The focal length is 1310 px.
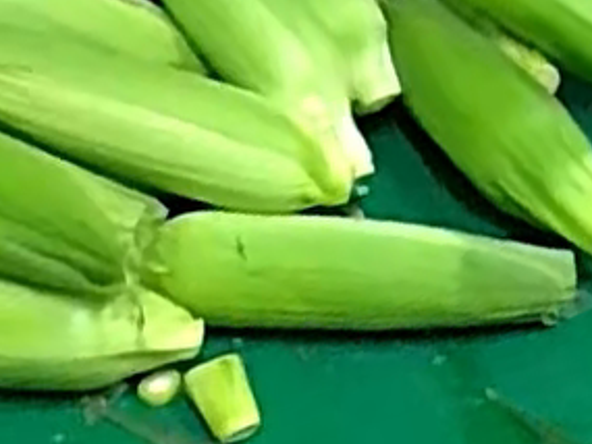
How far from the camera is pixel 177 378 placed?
0.616m

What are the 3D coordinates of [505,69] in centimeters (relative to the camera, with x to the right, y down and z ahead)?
(10.4, -7.6, 64.5)

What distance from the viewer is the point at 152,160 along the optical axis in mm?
612

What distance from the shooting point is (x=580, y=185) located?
2.068 ft

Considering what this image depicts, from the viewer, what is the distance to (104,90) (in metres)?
0.612

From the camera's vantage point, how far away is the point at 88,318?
0.581 meters

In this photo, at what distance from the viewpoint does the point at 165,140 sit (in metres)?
0.605

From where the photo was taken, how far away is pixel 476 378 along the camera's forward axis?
24.61 inches

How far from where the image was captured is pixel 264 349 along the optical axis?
0.630m

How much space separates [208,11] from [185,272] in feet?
0.517

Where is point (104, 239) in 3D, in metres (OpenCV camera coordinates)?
(-0.079, 0.007, 0.559)

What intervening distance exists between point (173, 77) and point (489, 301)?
0.600 ft

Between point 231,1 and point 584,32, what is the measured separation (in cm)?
19.0

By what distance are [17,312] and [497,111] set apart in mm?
247

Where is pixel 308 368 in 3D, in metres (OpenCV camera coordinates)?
(0.006, 0.069, 0.623)

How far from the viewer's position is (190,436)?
60.0cm

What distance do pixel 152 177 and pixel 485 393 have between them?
0.186m

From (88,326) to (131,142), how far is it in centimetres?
8.7
